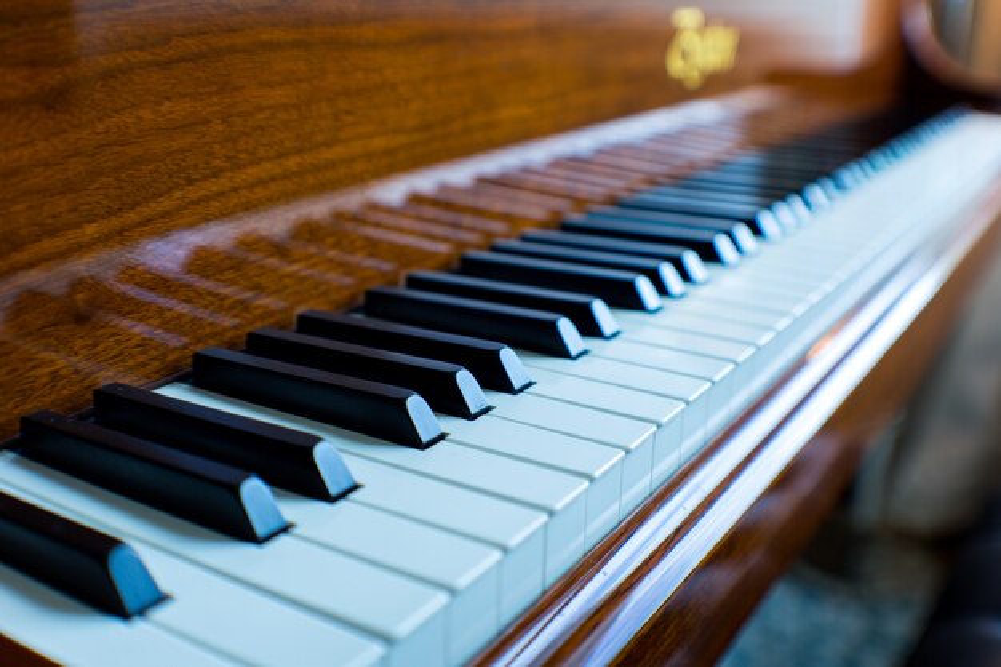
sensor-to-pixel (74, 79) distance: 20 inches
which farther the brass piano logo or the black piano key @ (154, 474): The brass piano logo
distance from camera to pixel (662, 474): 21 inches
